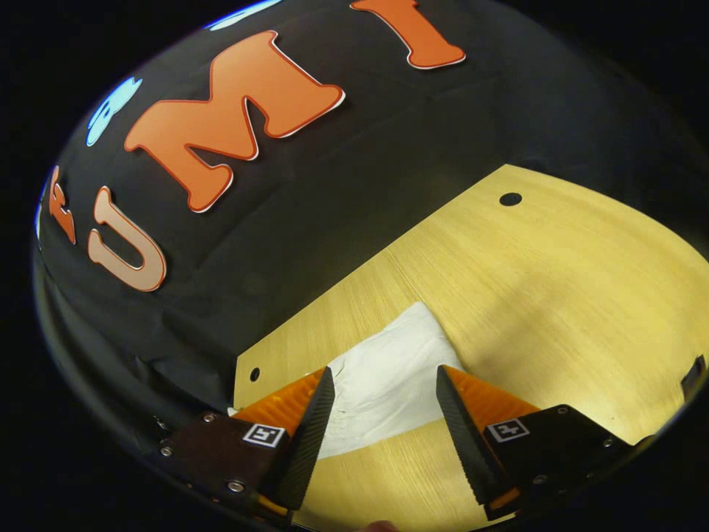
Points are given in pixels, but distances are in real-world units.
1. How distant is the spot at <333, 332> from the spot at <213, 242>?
0.327 m.
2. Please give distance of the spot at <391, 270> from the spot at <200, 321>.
0.526 m.
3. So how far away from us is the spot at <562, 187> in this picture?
0.341 m.
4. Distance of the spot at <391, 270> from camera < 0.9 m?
Yes.
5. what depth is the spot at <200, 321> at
0.522 m.
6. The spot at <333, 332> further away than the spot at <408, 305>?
Yes.
